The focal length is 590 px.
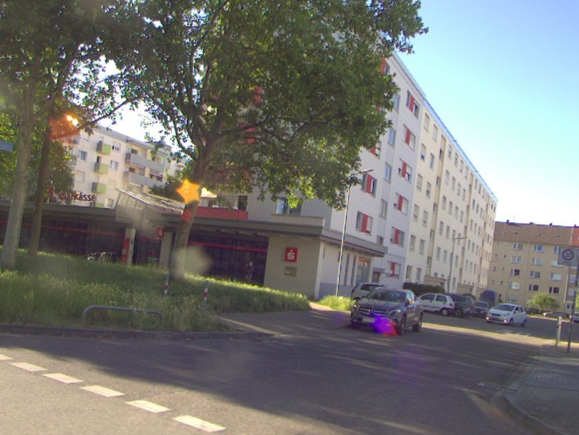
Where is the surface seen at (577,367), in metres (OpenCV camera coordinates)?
(8.08, 4.07, 16.70)

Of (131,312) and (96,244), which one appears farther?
(96,244)

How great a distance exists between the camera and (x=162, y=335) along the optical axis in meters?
11.6

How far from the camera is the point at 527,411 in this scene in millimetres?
8156

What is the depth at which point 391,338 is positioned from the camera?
729 inches

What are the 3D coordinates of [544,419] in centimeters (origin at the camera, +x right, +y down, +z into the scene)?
(329, 251, 759)

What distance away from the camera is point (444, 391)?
388 inches

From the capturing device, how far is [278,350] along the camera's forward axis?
12.1m

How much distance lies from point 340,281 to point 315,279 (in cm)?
498

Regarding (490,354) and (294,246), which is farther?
(294,246)

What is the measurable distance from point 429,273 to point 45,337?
190 feet

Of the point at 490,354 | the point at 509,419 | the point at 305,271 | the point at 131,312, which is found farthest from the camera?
the point at 305,271

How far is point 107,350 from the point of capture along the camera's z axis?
910 centimetres

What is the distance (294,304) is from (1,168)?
21.2 meters

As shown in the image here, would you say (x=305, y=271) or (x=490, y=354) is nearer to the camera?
(x=490, y=354)

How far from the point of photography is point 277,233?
113ft

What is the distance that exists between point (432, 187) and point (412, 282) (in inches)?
404

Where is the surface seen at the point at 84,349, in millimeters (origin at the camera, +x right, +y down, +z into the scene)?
(-3178, 1962, 8858)

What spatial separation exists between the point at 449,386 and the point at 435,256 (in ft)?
186

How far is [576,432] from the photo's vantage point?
704 cm

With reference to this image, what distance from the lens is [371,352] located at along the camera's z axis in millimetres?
13946

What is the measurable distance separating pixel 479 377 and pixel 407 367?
4.94 ft

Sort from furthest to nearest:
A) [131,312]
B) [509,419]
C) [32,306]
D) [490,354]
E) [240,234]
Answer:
1. [240,234]
2. [490,354]
3. [131,312]
4. [32,306]
5. [509,419]
